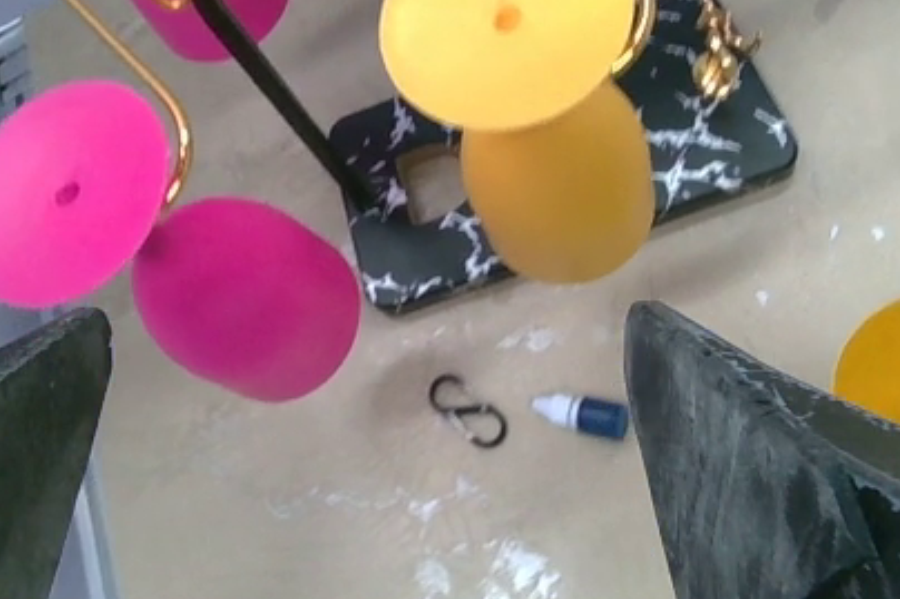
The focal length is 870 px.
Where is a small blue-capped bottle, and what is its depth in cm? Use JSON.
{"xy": [591, 415], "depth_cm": 45.9}
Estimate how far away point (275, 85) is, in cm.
41.8
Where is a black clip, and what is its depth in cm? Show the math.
Position in the image: (473, 408)
Edge pixels: (434, 380), (501, 442)
Apparent span = √((501 − 434)² + (442 − 380)²) = 91 px
True span ≈ 5.2 cm
Distance = focal length × true span / apparent span = 870 × 5.2 / 91 = 49.7 cm
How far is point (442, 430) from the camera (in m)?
0.495
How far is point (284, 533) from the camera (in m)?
0.498
